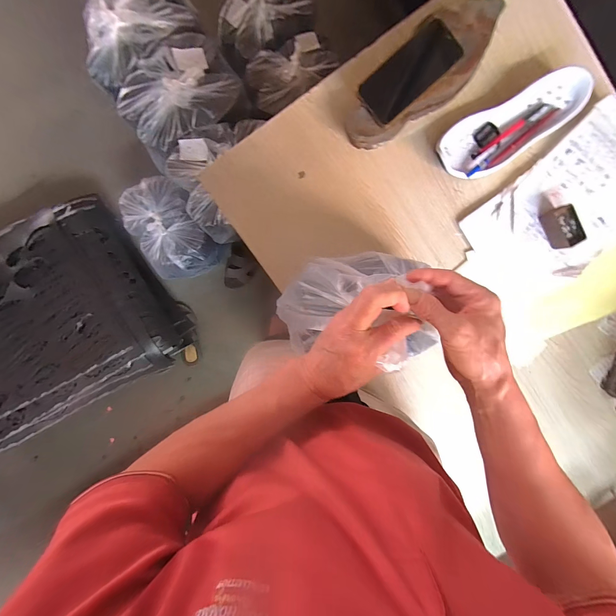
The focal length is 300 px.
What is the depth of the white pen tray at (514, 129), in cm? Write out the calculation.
Edge pixels: (441, 164), (593, 79)
Real span ≈ 29.4 cm
Apparent span = sqrt((593 - 441)^2 + (164 - 79)^2) = 174 px
Distance from the camera = focal length * real span / apparent span = 300 * 29.4 / 174 = 50.7 cm
